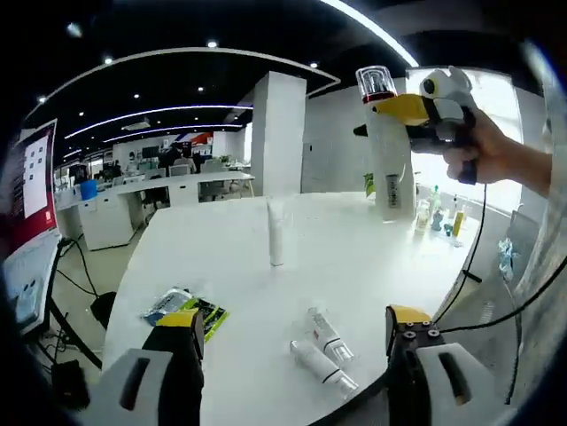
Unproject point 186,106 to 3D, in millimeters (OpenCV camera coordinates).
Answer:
(-2701, -3016, 3510)

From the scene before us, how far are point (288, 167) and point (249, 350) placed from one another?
292.9 centimetres

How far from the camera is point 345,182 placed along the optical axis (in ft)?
10.243

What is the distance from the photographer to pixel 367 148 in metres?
2.629

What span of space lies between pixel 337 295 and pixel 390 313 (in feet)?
1.005

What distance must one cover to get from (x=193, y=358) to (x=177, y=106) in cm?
536.0

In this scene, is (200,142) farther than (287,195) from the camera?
Yes

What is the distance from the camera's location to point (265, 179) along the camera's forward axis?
2.821 m

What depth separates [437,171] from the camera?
1.790m

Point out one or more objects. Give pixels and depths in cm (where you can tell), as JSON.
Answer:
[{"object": "green-and-black sachet", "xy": [184, 307]}, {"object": "white desk", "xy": [230, 266], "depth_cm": 46.2}]

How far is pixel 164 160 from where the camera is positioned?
10.952ft

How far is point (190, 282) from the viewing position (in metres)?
0.381

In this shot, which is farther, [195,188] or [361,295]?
[195,188]

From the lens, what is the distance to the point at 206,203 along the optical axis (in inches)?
41.24

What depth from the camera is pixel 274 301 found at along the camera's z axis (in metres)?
0.356

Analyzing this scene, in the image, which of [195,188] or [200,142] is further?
[200,142]

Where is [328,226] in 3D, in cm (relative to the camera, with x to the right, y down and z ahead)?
(15.0, 1.1, 76.7)

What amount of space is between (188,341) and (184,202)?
2408 millimetres
